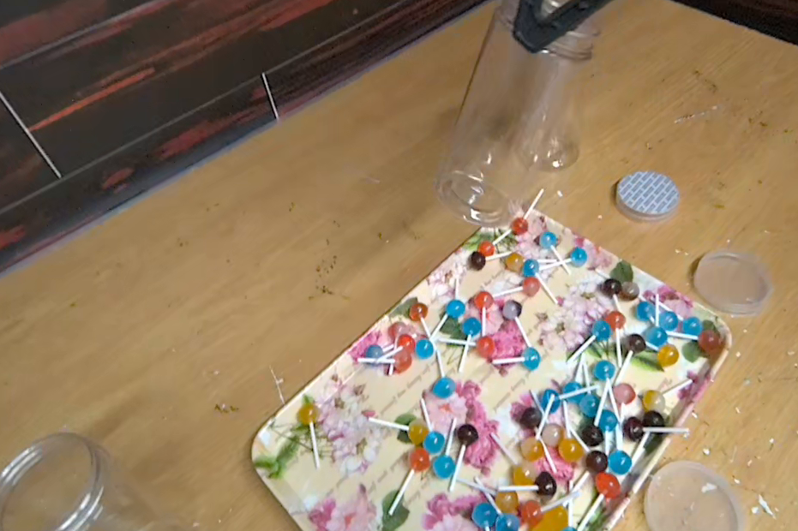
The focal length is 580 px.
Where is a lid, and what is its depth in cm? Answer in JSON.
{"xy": [731, 279], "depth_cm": 45.8}
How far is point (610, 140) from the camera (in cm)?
57.8
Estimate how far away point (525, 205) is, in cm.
53.0
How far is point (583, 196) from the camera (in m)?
0.533
